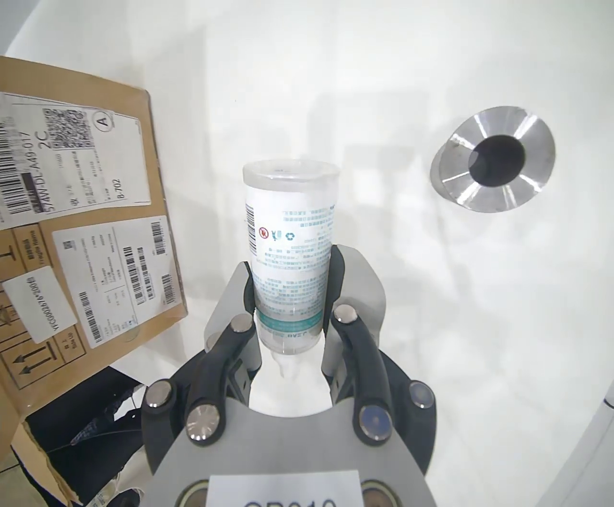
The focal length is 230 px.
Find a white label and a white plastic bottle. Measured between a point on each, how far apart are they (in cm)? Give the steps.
White label: at (120, 270), depth ≈ 20.3 cm
White plastic bottle: at (290, 199), depth ≈ 7.9 cm
Difference in the image plane ≈ 15.8 cm
Depth difference = 20.3 - 7.9 = 12.4 cm
Straight-line distance = sqrt(difference in the image plane^2 + depth difference^2) = sqrt(15.8^2 + 12.4^2) = 20.1 cm
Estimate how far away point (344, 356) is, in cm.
7.9
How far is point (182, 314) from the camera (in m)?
0.27
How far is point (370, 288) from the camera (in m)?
0.10
